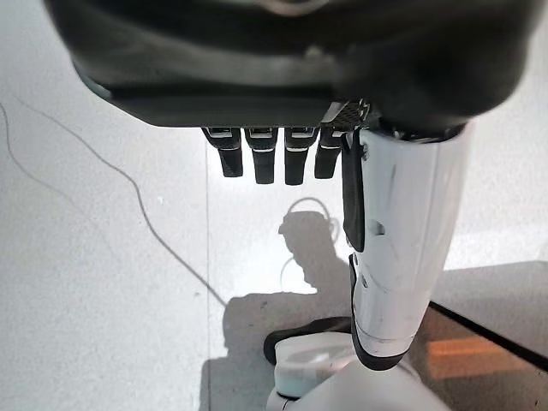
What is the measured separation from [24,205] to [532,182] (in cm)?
108.9

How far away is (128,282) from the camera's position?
0.573 meters

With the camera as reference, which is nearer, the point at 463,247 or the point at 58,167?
the point at 463,247

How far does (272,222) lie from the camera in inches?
22.45

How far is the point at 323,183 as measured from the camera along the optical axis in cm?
57.8

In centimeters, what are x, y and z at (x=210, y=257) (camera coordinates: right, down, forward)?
(-14.2, 11.4, 56.6)

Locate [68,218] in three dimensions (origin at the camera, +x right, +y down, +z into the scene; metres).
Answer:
(-0.478, 0.039, 0.631)

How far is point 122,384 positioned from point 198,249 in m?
0.278

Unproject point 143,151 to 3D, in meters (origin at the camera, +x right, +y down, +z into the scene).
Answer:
(-0.321, -0.119, 0.653)

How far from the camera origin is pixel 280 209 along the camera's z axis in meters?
0.576

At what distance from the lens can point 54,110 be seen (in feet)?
2.358

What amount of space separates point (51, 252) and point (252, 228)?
45.2 cm

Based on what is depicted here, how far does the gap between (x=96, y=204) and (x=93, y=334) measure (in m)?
0.274

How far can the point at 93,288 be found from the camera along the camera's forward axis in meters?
0.580

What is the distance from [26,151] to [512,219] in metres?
1.095

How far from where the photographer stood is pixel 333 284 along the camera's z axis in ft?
1.708

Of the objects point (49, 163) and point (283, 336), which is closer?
point (283, 336)

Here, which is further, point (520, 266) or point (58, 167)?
point (58, 167)

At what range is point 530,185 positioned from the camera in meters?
0.521

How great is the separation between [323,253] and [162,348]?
0.355 metres

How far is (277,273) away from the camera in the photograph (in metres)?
0.540
